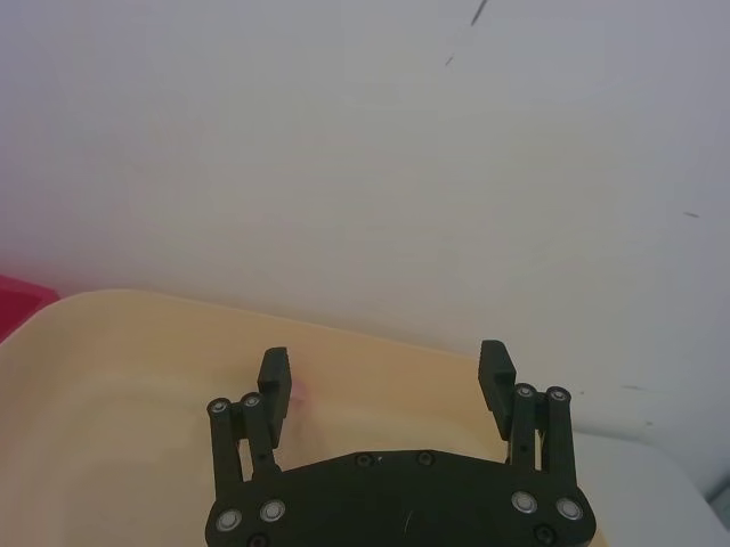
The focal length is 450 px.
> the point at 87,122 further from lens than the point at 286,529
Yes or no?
yes
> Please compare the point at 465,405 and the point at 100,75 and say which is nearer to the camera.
the point at 100,75
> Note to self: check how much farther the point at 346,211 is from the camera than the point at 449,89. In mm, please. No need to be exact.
44 millimetres
